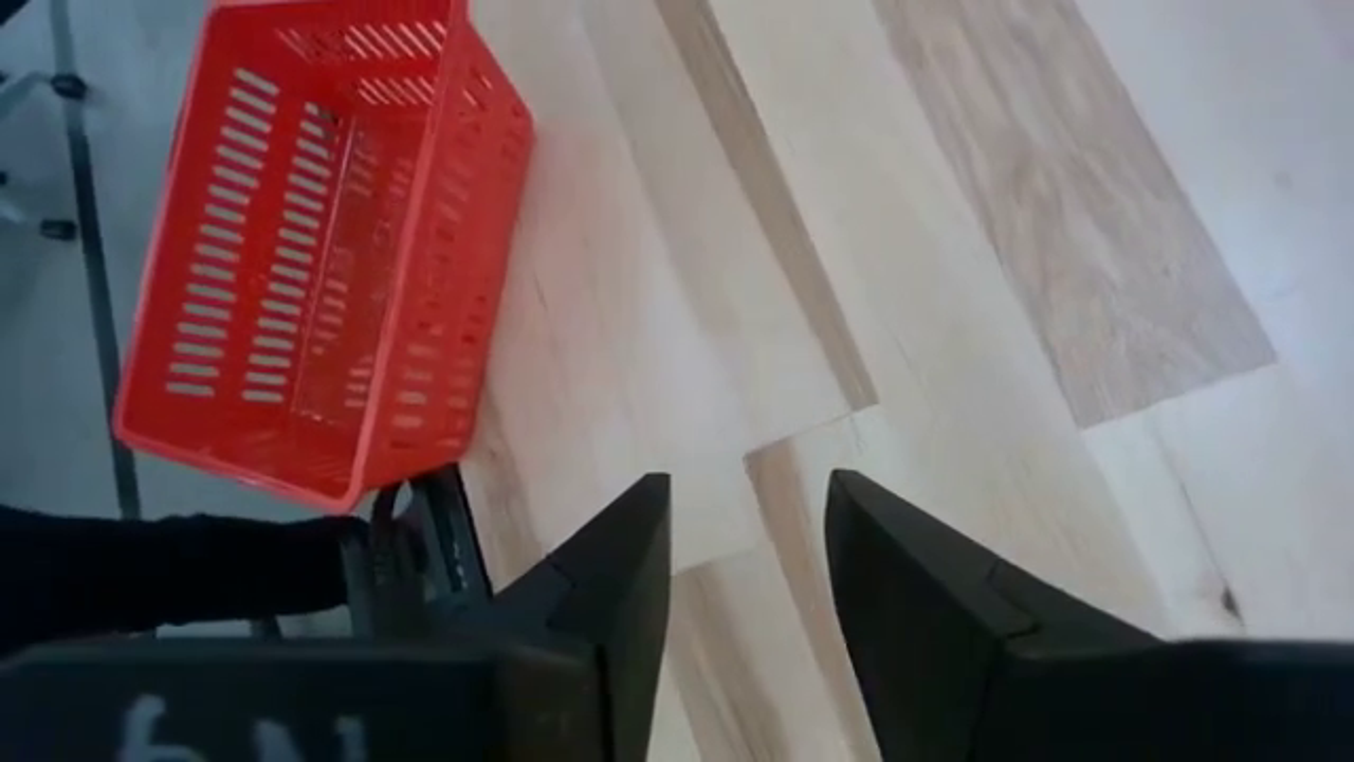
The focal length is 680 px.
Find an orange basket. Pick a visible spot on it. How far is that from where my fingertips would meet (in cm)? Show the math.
Where the fingertips would meet: pixel (745, 500), depth ≈ 10.9 cm
Orange basket: pixel (303, 377), depth ≈ 27.7 cm
Forward = object depth - fingertip depth = 27.7 - 10.9 = 16.8 cm
Right of the fingertips ≈ -16.4 cm
Down from the fingertips ≈ -2.1 cm
Total distance = √(forward² + right² + down²) = √(16.8² + (-16.4)² + (-2.1)²) = 23.6 cm
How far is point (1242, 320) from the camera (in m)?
0.169
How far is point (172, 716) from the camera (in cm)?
3.4
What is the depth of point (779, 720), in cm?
20.1
